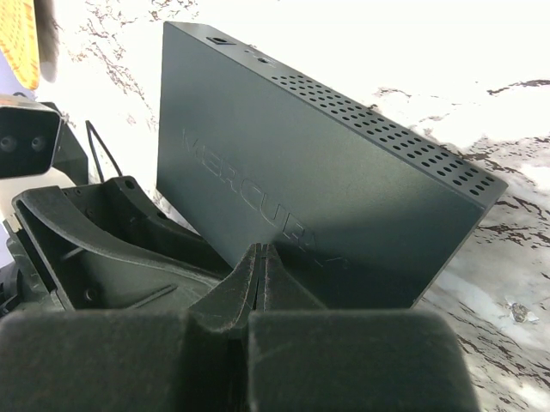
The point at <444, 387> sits 2.9 cm from the camera.
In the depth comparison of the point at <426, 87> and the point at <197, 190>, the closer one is the point at <426, 87>.
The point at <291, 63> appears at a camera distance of 14.4 cm.
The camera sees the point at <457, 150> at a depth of 10.8 cm.
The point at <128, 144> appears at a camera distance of 29.0 cm.
